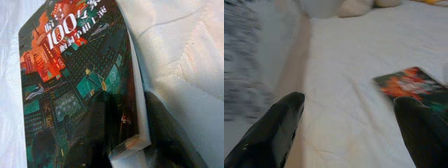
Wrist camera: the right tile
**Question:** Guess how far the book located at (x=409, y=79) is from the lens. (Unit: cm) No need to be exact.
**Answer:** roughly 38 cm

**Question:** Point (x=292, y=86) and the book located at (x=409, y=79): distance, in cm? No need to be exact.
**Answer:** roughly 33 cm

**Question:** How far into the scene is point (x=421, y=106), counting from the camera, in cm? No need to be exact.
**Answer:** roughly 8 cm

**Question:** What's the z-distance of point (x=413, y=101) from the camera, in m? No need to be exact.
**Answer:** roughly 0.08 m

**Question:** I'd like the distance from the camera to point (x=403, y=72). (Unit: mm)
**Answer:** roughly 407 mm

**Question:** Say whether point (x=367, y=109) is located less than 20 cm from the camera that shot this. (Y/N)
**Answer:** N

